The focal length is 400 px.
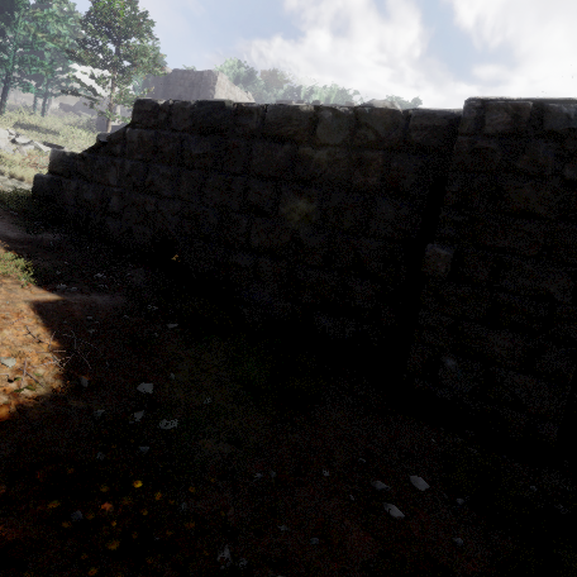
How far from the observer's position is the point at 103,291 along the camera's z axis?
15.1 ft

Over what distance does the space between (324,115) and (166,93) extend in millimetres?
29453

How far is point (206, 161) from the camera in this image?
5.37 m

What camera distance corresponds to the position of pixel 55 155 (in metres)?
6.72

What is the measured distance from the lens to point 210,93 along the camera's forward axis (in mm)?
27573

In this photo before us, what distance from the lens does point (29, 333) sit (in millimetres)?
3348

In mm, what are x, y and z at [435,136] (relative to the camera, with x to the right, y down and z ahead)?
(1510, -1579, 4054)

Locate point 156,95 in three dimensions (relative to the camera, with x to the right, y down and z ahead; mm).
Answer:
(-10011, -14660, 29227)

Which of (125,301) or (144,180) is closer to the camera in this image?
(125,301)

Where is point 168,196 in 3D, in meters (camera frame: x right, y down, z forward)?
(-1.73, -1.34, 5.71)

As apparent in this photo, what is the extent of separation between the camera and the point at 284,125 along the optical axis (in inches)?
189

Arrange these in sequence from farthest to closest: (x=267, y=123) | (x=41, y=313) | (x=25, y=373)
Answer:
(x=267, y=123) > (x=41, y=313) > (x=25, y=373)

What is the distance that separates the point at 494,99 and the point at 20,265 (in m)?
5.12

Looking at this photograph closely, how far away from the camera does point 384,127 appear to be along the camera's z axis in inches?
169

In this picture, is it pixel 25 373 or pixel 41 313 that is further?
pixel 41 313

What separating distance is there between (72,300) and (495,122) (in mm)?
4360

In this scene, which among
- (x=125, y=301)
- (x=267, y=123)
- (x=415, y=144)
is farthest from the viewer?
(x=267, y=123)

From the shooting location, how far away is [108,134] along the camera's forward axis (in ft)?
20.6

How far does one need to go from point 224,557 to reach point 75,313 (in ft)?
9.03

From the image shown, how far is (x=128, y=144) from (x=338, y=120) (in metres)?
3.38

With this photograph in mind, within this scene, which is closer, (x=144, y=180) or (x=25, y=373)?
(x=25, y=373)

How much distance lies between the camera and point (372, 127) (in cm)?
434

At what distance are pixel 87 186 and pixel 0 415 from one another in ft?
16.2
